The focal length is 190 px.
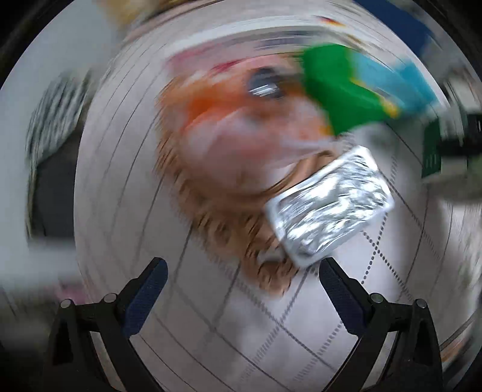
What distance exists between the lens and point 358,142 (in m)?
0.139

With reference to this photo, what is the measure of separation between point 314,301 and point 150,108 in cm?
28.6

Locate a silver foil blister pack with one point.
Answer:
(328, 208)

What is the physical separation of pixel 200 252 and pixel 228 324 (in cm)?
7.2

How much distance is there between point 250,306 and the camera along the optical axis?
14.0cm

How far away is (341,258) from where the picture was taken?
13.0cm

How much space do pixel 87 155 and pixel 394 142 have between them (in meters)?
0.425

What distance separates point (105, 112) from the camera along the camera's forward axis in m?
0.233

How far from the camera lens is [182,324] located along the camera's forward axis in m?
0.150

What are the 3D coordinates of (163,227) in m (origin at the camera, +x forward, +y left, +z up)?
(0.169, 0.077, -0.022)

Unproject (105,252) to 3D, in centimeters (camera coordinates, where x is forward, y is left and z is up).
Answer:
(18.4, 17.7, -6.2)

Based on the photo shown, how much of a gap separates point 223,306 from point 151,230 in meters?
0.102

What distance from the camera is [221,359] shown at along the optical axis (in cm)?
13.6

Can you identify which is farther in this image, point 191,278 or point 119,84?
point 119,84

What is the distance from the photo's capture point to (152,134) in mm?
191

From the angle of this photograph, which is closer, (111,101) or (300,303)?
(300,303)

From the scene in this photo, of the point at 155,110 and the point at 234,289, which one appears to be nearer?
the point at 234,289

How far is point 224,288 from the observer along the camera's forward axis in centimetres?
14.7
